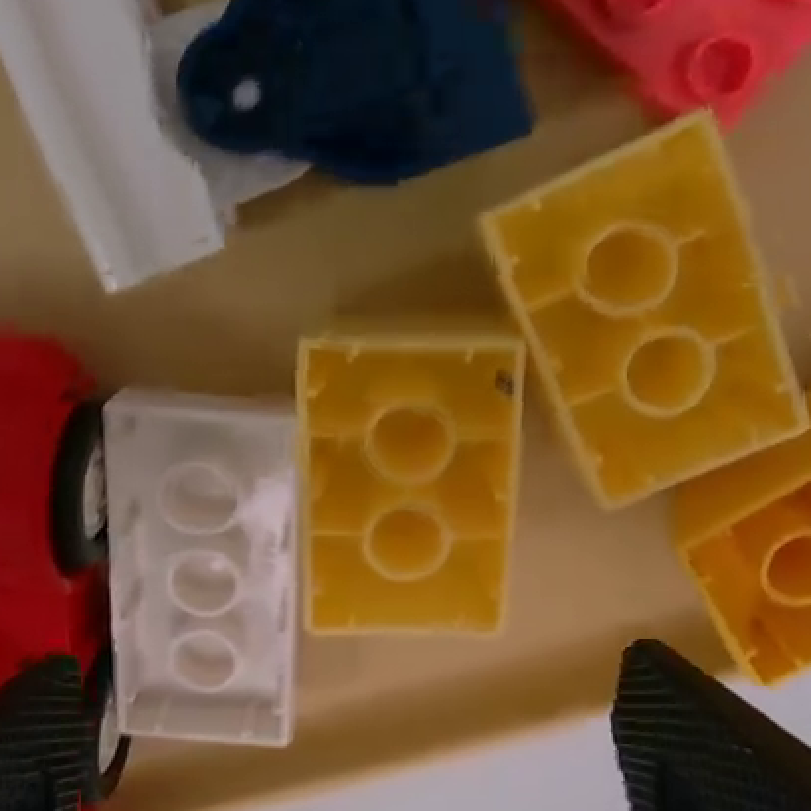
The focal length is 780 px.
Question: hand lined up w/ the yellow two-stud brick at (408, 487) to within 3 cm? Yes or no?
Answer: yes

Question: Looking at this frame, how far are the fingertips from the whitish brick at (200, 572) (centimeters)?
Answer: 4.6 cm

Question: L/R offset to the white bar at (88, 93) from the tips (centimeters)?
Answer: 2.9 cm left

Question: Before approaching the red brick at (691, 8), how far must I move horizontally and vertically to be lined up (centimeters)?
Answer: 4.6 cm right / 7.6 cm up

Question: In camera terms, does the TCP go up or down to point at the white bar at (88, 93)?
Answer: up

